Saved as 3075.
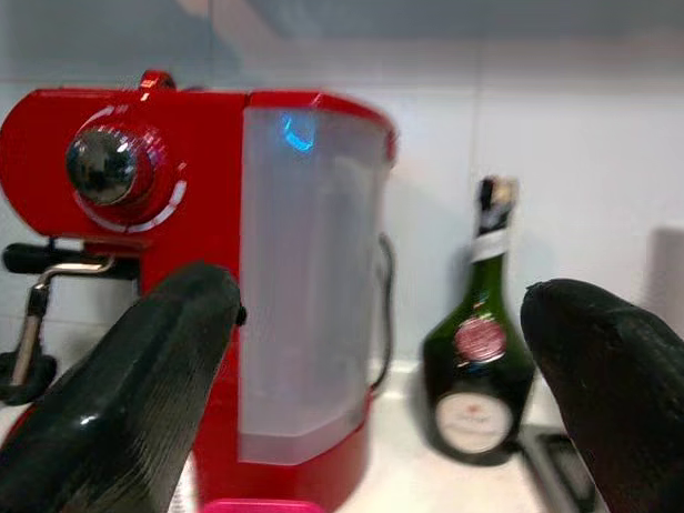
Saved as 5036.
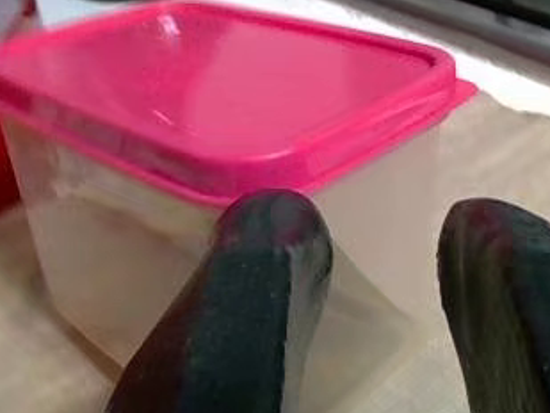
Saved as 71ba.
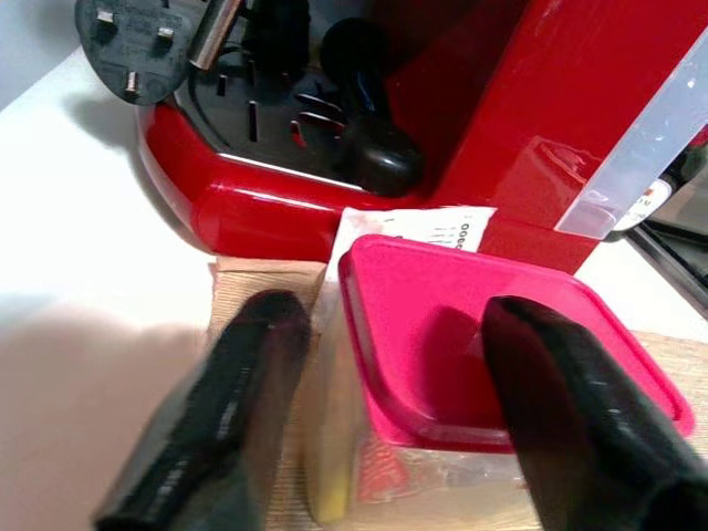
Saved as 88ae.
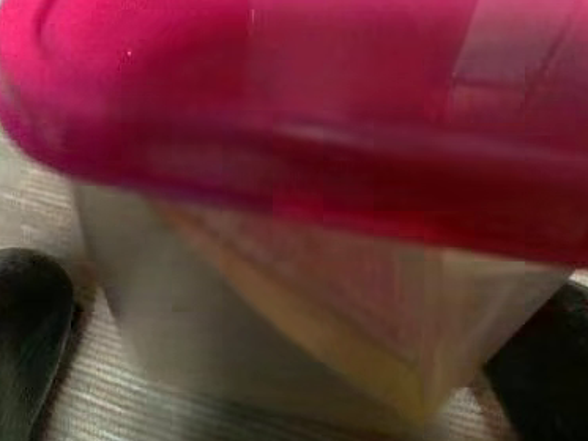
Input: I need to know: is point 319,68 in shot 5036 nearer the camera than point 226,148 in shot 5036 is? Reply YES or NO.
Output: NO
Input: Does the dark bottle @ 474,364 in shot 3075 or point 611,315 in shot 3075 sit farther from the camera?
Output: the dark bottle @ 474,364 in shot 3075
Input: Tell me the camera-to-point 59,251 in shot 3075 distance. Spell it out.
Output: three hundred fifty-three millimetres
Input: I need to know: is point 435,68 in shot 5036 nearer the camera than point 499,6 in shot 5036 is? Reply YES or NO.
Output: YES
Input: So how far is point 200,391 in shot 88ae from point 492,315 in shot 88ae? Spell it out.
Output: forty-four millimetres
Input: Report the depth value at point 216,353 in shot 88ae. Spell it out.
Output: ninety-one millimetres
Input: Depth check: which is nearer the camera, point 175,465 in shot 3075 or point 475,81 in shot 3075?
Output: point 175,465 in shot 3075
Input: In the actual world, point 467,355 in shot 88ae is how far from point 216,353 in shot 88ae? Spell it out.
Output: thirty-four millimetres
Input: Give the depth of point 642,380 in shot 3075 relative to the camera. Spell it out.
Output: sixty-five millimetres
